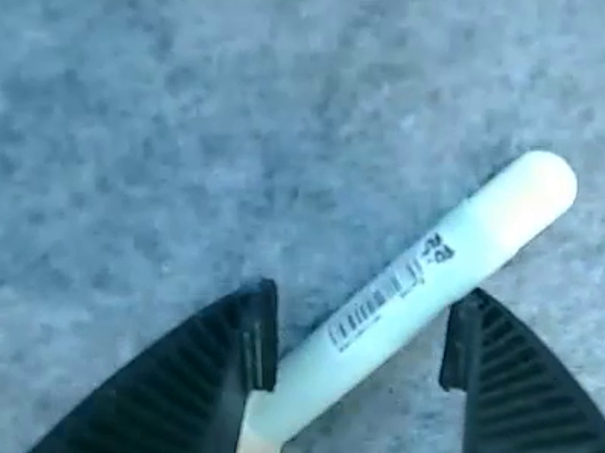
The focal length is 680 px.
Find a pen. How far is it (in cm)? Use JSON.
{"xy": [455, 256], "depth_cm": 12.8}
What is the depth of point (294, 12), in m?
0.103
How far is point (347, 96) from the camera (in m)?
0.112
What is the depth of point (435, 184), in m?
0.124
